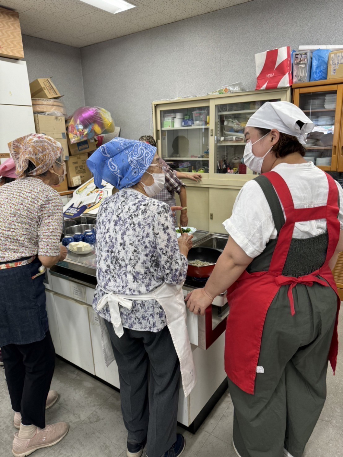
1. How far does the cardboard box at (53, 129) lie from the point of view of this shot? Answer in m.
approximately 3.78 m
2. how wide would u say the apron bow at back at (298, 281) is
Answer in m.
approximately 0.17 m
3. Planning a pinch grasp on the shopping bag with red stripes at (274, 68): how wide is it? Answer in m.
approximately 0.28 m
